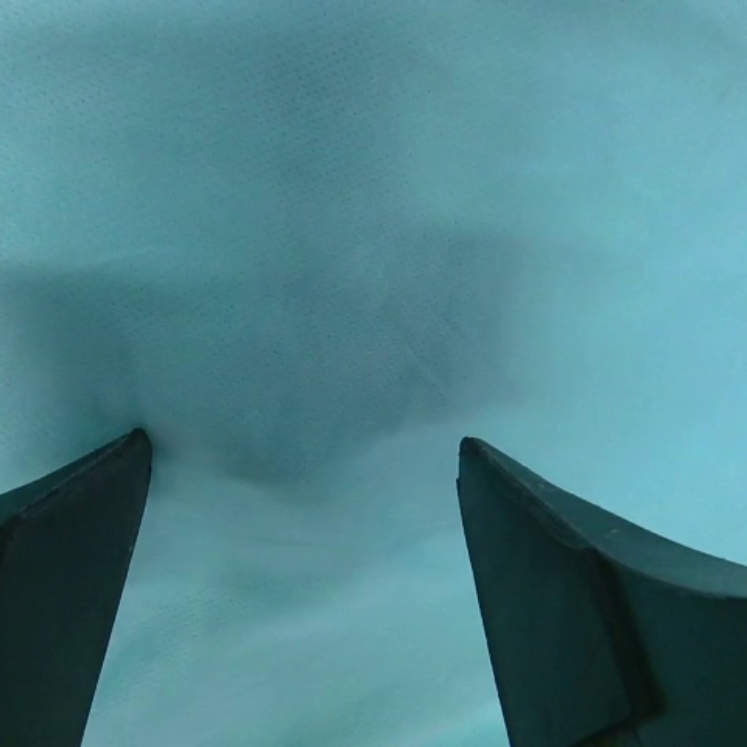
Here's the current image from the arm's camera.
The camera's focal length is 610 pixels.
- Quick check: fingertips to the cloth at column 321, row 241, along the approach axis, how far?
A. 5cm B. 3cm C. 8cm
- B
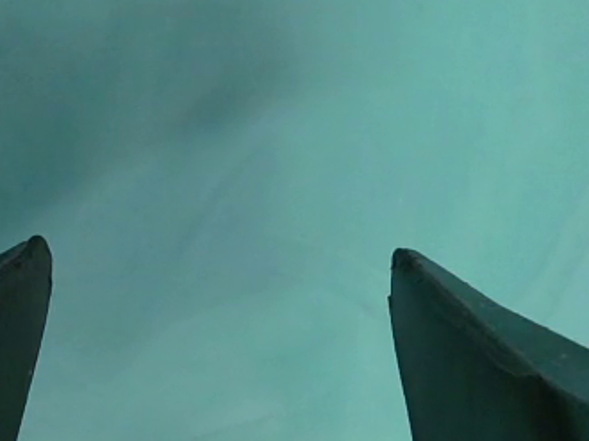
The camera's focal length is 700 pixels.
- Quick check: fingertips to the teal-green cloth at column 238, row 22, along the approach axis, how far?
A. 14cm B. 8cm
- B
